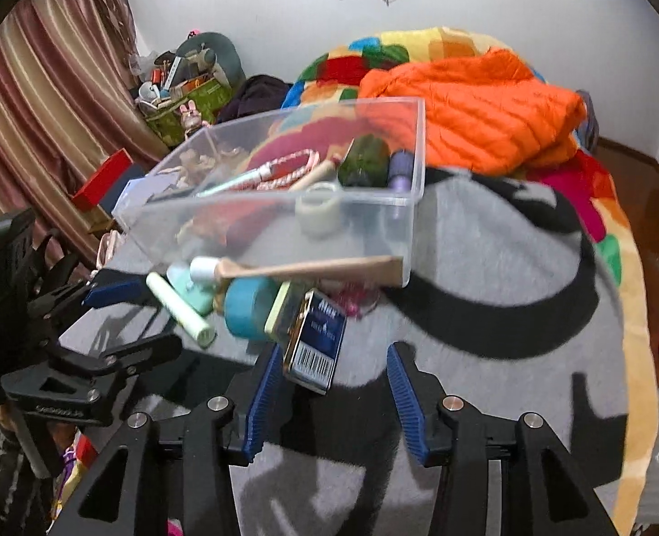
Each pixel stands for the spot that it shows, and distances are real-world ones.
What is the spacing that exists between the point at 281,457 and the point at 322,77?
87.2 centimetres

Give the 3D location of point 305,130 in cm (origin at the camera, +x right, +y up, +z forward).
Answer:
(-2.5, 14.3, 26.7)

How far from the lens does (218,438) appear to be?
6.2 centimetres

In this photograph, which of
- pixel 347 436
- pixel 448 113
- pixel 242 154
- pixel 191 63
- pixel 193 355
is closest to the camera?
pixel 347 436

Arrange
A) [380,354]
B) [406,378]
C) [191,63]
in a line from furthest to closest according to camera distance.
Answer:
1. [191,63]
2. [380,354]
3. [406,378]

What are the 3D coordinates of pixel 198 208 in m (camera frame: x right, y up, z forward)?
(-0.085, 0.040, 0.167)

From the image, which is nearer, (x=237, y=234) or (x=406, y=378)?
(x=406, y=378)

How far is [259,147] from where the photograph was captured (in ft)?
0.97

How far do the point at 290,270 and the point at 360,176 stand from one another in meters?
0.10

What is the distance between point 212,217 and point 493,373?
194mm

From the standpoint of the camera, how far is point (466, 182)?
20.9 centimetres

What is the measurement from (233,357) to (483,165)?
39.9cm

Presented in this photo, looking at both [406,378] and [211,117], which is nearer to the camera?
[406,378]

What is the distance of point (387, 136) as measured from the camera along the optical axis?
246mm

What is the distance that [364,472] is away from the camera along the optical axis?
0.352 feet

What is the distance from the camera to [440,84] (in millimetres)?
428

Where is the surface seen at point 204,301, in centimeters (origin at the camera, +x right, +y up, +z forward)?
(-9.2, -2.4, 19.0)

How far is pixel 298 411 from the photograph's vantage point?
0.13m

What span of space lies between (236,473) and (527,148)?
20.14 inches

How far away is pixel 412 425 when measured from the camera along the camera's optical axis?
0.07 metres

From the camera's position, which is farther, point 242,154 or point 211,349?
point 242,154

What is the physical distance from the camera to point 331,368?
0.14 m

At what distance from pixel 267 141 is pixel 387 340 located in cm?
25.0
